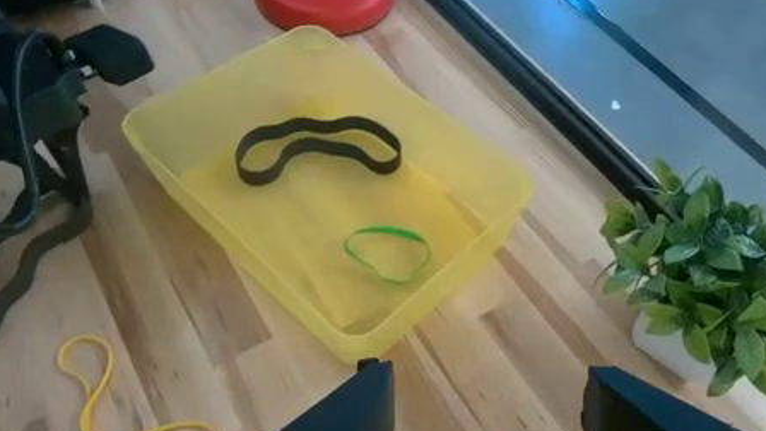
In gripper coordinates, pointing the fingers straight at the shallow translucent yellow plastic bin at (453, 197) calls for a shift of 0.2 centimetres to the left and 4.0 centimetres down.
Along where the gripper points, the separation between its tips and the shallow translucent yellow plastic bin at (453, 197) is 36.8 centimetres.
